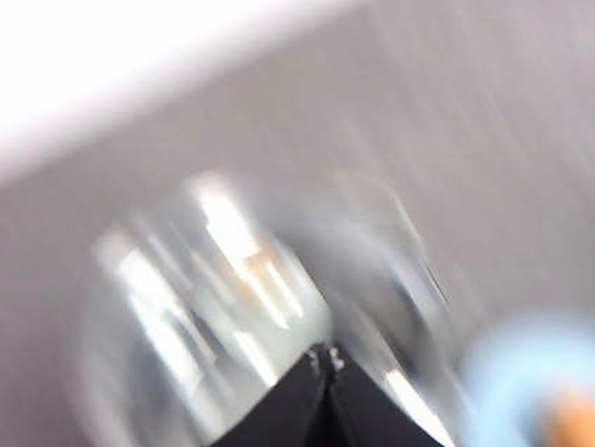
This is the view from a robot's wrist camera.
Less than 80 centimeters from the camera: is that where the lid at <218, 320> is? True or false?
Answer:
True.
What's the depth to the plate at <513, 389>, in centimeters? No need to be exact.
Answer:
Approx. 52 centimeters.
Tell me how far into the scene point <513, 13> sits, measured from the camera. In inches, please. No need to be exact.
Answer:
Approx. 37 inches.
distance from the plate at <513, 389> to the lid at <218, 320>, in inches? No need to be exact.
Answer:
Approx. 11 inches.
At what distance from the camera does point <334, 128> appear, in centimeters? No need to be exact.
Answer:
Approx. 79 centimeters.
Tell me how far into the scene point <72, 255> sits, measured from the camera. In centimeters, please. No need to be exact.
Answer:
Approx. 67 centimeters.
